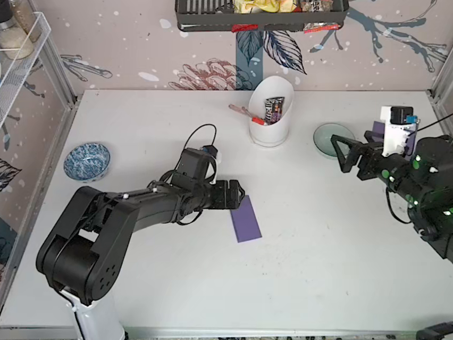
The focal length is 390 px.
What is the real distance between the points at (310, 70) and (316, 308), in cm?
70.0
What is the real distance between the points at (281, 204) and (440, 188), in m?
0.445
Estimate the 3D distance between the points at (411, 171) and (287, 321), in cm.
43.5
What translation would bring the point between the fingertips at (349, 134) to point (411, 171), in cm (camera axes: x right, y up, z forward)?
5.4, -5.7, -15.9
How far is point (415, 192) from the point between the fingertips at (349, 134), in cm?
18.9
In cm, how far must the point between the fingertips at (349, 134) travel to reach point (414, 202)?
19.5
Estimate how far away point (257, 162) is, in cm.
108.2
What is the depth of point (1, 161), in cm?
94.8
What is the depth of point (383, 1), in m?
1.062
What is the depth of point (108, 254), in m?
0.489
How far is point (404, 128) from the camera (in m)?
0.681
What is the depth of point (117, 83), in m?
1.248
